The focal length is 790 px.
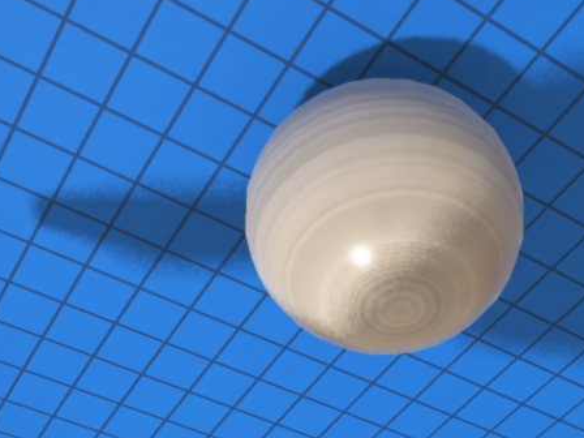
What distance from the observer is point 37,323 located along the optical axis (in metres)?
0.154

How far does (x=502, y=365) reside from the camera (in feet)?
0.544

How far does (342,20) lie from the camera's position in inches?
4.65

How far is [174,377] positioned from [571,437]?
0.299 feet

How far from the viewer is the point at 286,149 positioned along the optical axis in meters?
0.104

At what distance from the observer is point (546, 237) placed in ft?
0.476

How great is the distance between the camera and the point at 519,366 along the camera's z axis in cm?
16.6

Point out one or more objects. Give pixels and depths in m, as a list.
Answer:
- ball (385, 215): 0.096 m

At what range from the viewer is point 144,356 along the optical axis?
16.1cm

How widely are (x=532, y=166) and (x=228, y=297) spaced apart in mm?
61

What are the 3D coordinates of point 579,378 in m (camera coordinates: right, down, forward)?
(0.061, 0.034, 0.169)

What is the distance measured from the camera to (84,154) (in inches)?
5.16

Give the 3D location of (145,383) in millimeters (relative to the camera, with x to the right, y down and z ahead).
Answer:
(-31, 35, 166)
